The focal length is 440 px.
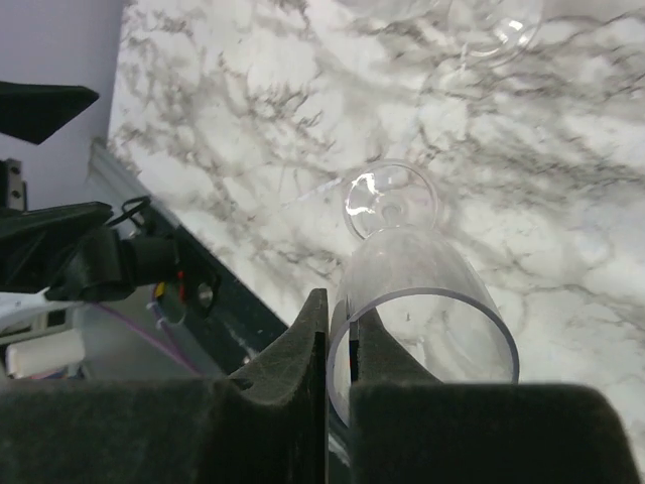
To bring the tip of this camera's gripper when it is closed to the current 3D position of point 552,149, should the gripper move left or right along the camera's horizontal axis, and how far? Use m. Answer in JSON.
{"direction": "right", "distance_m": 0.141}

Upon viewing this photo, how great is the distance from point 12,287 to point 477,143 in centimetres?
32.3

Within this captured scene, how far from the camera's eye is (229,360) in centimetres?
55.0

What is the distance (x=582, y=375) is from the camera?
0.273 meters

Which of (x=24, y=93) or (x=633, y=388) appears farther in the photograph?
(x=24, y=93)

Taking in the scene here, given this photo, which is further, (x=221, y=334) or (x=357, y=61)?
(x=221, y=334)

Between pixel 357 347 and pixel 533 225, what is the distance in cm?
23.6

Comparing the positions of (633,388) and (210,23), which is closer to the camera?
(633,388)

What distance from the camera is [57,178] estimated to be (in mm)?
754

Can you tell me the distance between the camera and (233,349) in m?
0.543

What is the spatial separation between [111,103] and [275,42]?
425 mm

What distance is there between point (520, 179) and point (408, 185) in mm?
90

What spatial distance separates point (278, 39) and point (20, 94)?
227 millimetres

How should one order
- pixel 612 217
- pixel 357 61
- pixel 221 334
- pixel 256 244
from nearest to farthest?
pixel 612 217 < pixel 357 61 < pixel 256 244 < pixel 221 334

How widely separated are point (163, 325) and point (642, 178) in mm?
612

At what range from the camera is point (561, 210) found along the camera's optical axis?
272 mm

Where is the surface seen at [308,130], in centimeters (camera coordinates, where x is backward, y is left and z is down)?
(-41.8, 1.2, -10.5)

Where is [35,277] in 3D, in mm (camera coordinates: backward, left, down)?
(-303, 188, 24)

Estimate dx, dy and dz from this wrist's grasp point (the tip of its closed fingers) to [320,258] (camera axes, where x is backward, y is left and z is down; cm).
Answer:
(-27.7, 0.9, -0.4)

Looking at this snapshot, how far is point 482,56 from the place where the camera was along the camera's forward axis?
0.297m

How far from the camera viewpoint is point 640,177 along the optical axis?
0.785 ft

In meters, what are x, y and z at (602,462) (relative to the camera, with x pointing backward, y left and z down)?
(-0.028, -0.019, 0.015)

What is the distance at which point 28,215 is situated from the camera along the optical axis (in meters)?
0.269

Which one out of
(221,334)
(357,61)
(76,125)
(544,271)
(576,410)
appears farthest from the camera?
(76,125)

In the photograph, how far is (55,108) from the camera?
0.314 m

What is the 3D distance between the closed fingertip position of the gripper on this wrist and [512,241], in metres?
0.194

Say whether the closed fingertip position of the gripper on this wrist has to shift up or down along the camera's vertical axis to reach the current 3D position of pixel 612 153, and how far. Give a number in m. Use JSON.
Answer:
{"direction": "up", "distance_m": 0.073}
